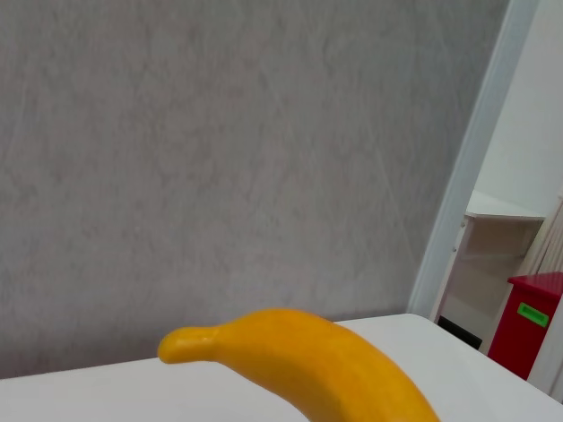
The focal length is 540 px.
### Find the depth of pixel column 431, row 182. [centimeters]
78.3 cm.

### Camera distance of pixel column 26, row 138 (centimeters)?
43.6 cm.

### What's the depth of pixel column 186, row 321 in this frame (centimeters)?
62.5 cm.

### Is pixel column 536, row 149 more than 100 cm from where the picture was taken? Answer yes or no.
Yes.

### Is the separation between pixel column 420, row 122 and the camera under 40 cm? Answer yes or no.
No.

